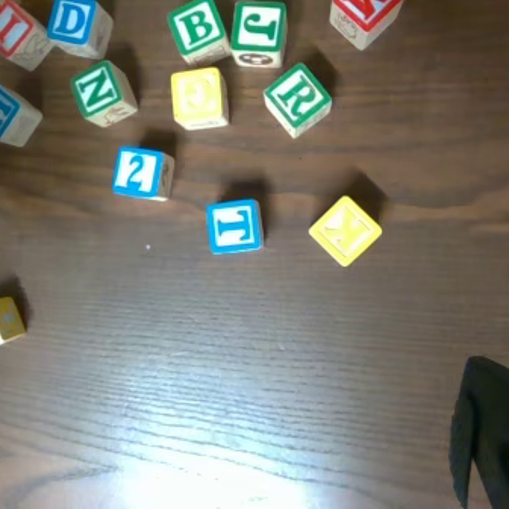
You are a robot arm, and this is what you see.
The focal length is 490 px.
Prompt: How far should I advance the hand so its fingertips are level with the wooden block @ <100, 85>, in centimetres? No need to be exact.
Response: 25 centimetres

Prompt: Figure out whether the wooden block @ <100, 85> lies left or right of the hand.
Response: Left

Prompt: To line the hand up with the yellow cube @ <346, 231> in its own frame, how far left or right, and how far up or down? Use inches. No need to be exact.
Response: Right: 3 inches / down: 2 inches

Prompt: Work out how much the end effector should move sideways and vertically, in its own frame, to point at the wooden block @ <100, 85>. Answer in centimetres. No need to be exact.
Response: Left: 6 centimetres / up: 3 centimetres

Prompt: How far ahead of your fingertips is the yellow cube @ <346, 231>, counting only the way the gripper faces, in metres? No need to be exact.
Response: 0.19 metres

